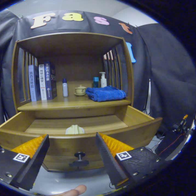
Of the small white bottle located at [65, 87] and the countertop located at [73, 102], nearest the camera position is the countertop.
The camera is separated from the lidded cup located at [80, 90] by 57.6 cm.
The folded blue towel located at [105, 93] has a depth from the camera of 41.9 cm.
From the countertop located at [73, 102] to the lidded cup located at [80, 90] it is 19.7 cm.
The z-distance from the camera to the spot at [108, 164] is 7.1 cm.
Looking through the camera, the spot at [88, 149] is about 15.9 cm away.
